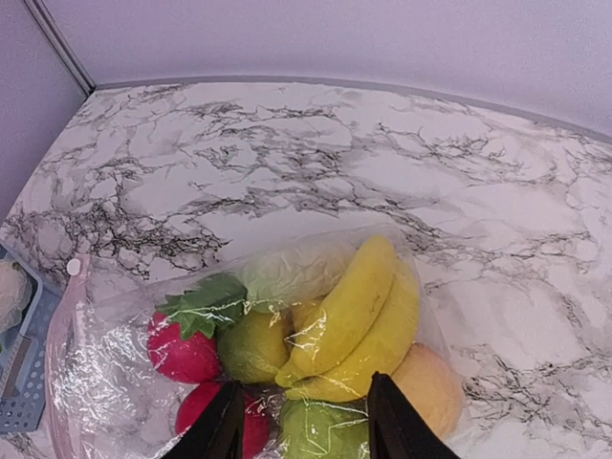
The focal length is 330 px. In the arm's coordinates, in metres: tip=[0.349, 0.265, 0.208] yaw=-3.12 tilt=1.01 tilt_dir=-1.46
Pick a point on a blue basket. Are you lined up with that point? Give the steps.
Blue basket: pixel (32, 330)
Where the gripper would land if lowered vertically: (330, 398)
Error right in the picture ≈ -0.311 m
Error up in the picture ≈ 0.037 m
Picture right, in the arm's axes = (cos(yaw), sin(yaw)) = (cos(-3.12), sin(-3.12)) = (-1.000, -0.022)
Picture up, in the arm's axes = (-sin(yaw), cos(yaw)) = (0.022, -1.000)
Move = error right × picture right + error up × picture up = -0.311 × (-1.000, -0.022) + 0.037 × (0.022, -1.000) = (0.312, -0.030) m
Target = tip + move = (0.349, 0.265) + (0.312, -0.030) = (0.661, 0.235) m
Length of the move = √(0.312² + (-0.030)²) = 0.313 m
Lined up (within 0.02 m)? 0.313 ≥ 0.02, so no
